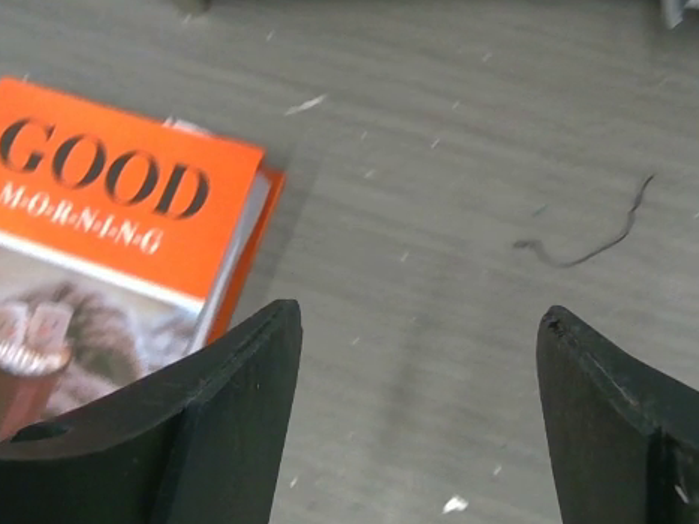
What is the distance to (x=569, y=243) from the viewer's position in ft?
1.129

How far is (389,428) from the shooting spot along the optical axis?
0.338m

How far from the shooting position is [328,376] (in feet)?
1.153

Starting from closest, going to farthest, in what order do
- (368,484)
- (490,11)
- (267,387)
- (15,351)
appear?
(267,387) < (368,484) < (15,351) < (490,11)

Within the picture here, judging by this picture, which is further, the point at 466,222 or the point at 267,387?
the point at 466,222

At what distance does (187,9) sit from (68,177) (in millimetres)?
134

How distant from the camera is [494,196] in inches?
14.13

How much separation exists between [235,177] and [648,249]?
0.737 ft

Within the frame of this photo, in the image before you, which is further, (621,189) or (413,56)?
(413,56)

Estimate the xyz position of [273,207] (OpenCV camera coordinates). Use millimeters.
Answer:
(-43, -32, 382)

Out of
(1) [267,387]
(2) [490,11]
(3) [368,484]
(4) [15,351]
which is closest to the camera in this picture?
(1) [267,387]

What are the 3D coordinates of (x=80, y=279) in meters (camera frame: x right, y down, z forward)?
(-0.140, 0.009, 0.358)

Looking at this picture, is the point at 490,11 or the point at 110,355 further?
the point at 490,11

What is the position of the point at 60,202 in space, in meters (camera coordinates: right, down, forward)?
(-0.156, -0.033, 0.373)

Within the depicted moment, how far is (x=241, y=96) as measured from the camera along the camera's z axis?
405 millimetres

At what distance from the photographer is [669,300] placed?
1.070 feet

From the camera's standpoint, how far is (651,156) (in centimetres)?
34.7

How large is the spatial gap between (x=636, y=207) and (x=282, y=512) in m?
0.248

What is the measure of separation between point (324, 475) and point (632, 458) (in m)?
0.277

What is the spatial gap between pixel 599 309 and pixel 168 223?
0.763ft

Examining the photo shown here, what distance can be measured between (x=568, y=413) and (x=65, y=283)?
1.013 ft

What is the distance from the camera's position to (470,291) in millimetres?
348

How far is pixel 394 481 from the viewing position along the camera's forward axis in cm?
33.1
